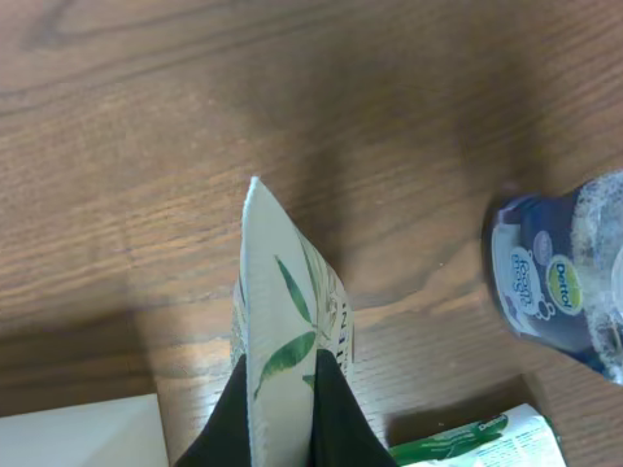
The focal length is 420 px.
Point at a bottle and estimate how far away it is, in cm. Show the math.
Pixel: (596, 252)
Edge pixels: (595, 179), (595, 370)
Apparent size = 370 - 179 = 191 px
Physical size ≈ 7.3 cm
Distance = focal length * physical size / apparent size = 420 * 7.3 / 191 = 16.1 cm
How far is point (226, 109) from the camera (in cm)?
26.3
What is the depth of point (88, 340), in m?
0.265
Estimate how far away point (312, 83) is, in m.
0.259
